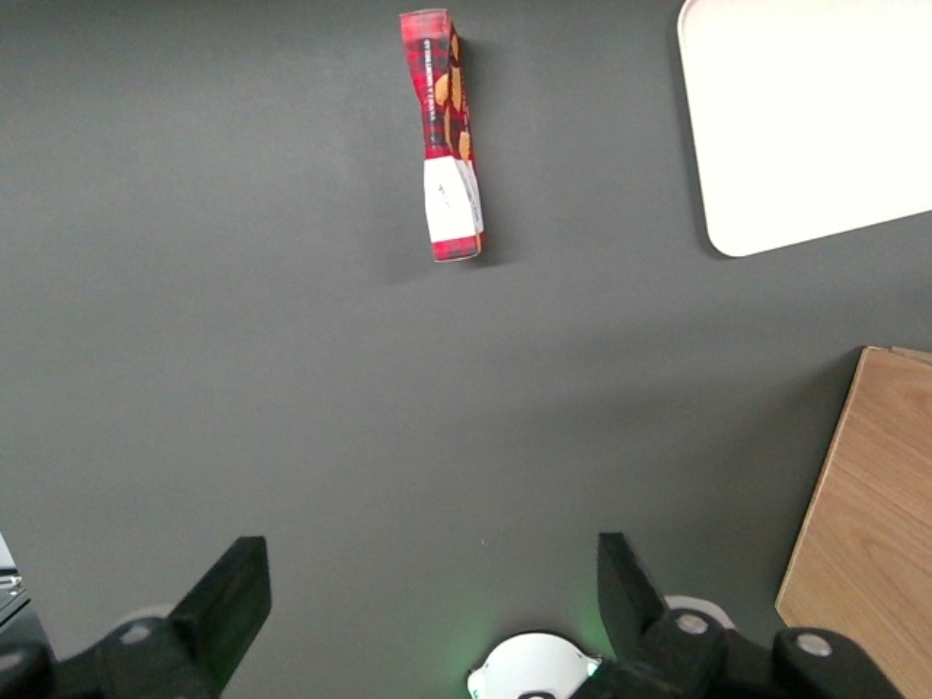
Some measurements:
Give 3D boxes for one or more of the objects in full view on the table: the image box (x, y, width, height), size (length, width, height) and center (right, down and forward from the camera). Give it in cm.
1. red plaid snack package: [400, 9, 85, 253]; [20.3, 4.8, 11.8]; [-1.6, -19.5, 54.3] cm

